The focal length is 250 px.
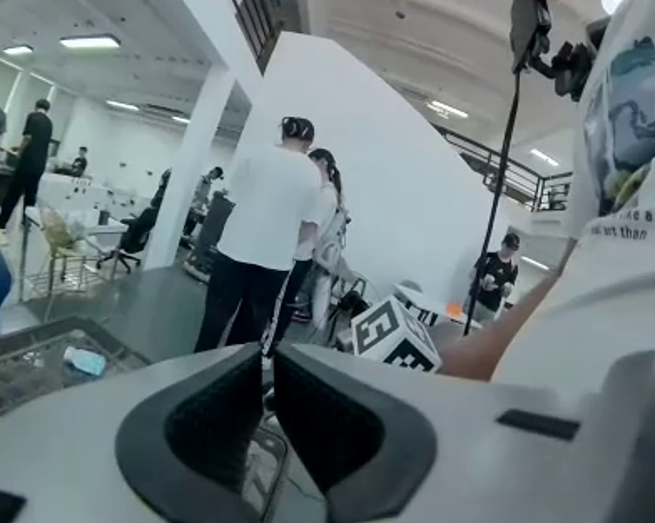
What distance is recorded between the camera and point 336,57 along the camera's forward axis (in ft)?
9.544

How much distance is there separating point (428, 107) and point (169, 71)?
680.7cm

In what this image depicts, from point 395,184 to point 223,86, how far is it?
95.65 inches

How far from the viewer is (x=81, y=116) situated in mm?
3292

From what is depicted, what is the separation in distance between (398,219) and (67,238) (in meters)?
3.375

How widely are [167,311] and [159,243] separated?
3.190ft

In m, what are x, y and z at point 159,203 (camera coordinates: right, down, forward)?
(-1.852, -0.619, 2.353)

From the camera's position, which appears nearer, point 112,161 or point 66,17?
point 66,17

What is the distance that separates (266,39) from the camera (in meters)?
2.835

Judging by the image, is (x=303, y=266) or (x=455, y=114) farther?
(x=455, y=114)

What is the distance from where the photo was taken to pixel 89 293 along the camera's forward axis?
1.431 meters

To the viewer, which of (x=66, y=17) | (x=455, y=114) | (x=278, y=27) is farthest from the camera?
(x=455, y=114)

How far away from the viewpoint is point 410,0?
3552 mm

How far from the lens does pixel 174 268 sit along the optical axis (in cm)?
261.0

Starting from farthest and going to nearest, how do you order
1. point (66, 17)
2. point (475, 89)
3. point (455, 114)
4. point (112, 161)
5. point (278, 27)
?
1. point (455, 114)
2. point (475, 89)
3. point (112, 161)
4. point (278, 27)
5. point (66, 17)

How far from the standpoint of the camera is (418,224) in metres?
3.357

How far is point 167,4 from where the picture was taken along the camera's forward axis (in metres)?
1.061

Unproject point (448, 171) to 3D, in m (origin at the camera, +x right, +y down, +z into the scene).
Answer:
(1.680, -1.159, 3.258)

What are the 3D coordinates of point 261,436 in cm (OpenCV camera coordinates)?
(-11.8, 36.7, 47.1)

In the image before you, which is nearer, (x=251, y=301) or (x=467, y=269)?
(x=251, y=301)

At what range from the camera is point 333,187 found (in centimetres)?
171.8

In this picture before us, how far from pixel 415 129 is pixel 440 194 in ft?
3.052

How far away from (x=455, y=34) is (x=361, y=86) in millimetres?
3652
